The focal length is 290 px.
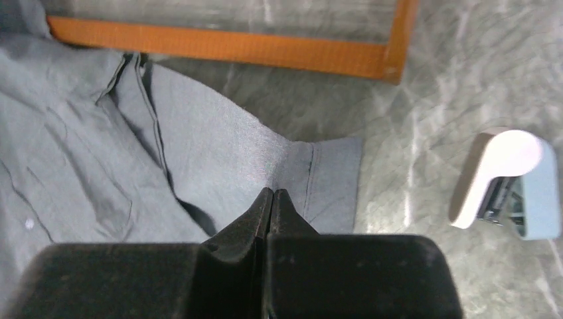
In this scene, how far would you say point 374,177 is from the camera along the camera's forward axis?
0.209 m

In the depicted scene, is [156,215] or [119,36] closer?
[119,36]

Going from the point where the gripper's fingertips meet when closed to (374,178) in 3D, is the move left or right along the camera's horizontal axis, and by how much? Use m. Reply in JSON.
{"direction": "right", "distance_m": 0.070}

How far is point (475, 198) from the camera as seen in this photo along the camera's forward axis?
16.6 centimetres

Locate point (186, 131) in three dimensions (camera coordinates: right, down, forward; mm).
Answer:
(-84, -22, 241)

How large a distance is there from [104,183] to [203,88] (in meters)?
0.152

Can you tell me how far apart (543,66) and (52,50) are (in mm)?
369

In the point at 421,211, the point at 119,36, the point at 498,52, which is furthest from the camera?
the point at 119,36

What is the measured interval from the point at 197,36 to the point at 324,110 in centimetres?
10.9

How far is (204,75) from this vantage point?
24.3cm

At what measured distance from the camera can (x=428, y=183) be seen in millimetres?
197

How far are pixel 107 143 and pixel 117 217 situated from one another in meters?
0.074

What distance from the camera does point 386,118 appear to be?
200 millimetres

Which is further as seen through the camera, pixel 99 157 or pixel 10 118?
pixel 10 118

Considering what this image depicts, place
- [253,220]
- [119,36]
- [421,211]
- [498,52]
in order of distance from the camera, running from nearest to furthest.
[253,220] → [498,52] → [421,211] → [119,36]

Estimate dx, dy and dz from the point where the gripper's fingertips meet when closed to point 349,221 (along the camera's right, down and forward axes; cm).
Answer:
(5.3, 2.9, 6.8)

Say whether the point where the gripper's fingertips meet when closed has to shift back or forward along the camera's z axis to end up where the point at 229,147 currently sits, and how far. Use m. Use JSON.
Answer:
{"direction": "forward", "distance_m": 0.071}

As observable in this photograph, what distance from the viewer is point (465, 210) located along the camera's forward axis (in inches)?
6.62

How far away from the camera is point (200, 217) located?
0.255 meters

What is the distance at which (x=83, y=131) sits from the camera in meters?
0.270

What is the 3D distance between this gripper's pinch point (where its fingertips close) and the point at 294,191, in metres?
0.065

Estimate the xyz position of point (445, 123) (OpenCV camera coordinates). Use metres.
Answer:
(0.104, -0.023, 0.188)

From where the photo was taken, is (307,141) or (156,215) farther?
(156,215)

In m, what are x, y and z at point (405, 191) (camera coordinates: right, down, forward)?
(0.084, 0.024, 0.203)

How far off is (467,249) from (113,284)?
223mm

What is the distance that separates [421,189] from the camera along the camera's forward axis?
19.9 cm

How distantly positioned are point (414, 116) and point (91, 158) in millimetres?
296
